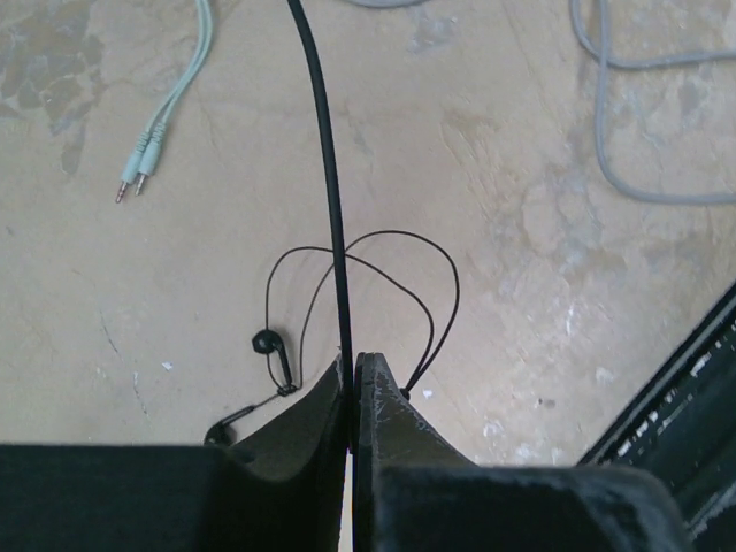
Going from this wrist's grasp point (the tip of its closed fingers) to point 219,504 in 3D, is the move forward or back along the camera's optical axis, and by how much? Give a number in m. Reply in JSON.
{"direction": "back", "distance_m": 0.111}

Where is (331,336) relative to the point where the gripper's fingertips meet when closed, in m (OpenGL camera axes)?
(-0.021, -0.011, -0.164)

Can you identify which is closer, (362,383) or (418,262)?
(362,383)

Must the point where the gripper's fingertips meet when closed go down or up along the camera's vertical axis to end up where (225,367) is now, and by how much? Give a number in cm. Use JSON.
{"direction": "down", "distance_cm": 3.1}

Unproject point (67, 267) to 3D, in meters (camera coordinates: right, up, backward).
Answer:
(-0.194, 0.006, -0.326)

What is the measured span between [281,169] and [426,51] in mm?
120

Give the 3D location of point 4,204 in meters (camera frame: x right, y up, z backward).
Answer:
(-0.238, 0.047, -0.332)

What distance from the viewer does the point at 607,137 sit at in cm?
30.5

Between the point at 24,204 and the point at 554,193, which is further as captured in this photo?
the point at 24,204

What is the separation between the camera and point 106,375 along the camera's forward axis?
32.1 cm

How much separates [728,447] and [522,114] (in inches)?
9.41

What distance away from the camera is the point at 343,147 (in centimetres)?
31.7

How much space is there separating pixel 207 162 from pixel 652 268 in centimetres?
29.0

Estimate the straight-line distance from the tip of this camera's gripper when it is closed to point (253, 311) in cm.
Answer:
18.2

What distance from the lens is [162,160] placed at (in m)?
0.325

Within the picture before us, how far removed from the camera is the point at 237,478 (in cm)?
4.0

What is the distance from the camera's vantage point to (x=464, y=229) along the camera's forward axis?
12.16 inches

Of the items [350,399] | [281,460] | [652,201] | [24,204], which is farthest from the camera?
[24,204]

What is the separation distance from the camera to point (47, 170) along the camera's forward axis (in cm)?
33.1

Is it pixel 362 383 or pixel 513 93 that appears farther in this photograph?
pixel 513 93

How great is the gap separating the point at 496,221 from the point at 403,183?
63mm

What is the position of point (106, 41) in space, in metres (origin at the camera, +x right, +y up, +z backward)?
(-0.172, 0.154, -0.332)

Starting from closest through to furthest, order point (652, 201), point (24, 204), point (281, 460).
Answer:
point (281, 460), point (652, 201), point (24, 204)

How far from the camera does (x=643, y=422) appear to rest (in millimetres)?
292

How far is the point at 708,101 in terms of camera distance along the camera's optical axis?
30.1cm

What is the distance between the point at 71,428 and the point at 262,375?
0.420ft

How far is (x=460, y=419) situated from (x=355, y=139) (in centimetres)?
18.8
